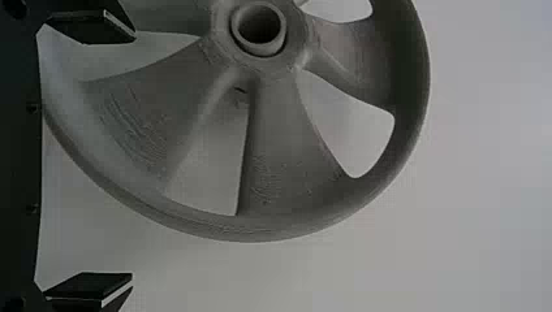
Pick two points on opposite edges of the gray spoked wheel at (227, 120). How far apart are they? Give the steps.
Actual size ~ 25.3 cm
Edge pixels: (48, 120), (422, 120)
Size in pixels = 422 - 48 = 374 px
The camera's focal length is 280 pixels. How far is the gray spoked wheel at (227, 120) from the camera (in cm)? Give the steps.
Distance = focal length * actual size / size in pixels = 280 * 25.3 / 374 = 18.9 cm
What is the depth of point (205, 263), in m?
0.27
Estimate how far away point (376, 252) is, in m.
0.29
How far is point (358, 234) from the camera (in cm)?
29.2
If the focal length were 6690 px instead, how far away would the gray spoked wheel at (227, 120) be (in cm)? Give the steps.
Distance = focal length * actual size / size in pixels = 6690 * 25.3 / 374 = 452.6 cm
